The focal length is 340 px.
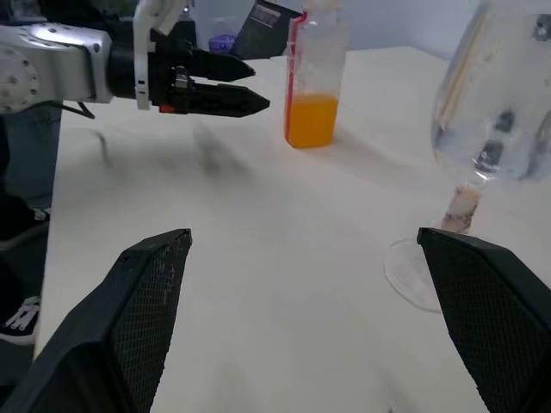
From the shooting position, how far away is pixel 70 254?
0.259 m

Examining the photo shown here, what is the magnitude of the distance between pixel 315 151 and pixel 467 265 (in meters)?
0.333

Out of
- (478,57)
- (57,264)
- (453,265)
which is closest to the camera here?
(453,265)

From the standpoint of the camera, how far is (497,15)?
141mm

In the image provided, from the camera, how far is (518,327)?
6.2 centimetres

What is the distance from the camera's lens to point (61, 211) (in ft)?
0.952

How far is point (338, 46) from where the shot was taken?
34.4cm

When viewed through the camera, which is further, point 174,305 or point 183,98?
point 183,98

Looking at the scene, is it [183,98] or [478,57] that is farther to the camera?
[183,98]

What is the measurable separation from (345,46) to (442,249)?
0.314m

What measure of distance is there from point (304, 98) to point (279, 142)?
0.216 feet

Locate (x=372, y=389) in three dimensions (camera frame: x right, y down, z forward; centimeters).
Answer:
(5.5, 9.7, 18.0)

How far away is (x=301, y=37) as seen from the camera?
0.332 m

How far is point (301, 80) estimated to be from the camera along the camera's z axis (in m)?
0.356

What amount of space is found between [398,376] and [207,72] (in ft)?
1.041

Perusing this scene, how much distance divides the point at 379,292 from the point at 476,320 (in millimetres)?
169

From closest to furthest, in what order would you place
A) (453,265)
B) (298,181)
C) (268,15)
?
(453,265) < (298,181) < (268,15)

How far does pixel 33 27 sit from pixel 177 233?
0.291 metres

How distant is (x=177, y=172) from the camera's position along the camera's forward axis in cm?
34.5

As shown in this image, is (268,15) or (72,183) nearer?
(72,183)

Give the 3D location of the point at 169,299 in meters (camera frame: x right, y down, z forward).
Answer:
(-0.024, 0.022, 0.081)

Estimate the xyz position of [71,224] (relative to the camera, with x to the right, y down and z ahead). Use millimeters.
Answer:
(-164, 14, 281)

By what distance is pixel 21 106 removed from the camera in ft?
0.900
